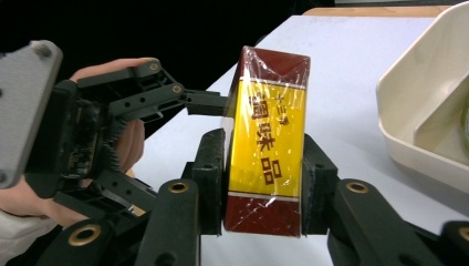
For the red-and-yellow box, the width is 2.4 centimetres.
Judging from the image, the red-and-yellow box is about 6.1 centimetres long.
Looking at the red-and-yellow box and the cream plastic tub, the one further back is the cream plastic tub.
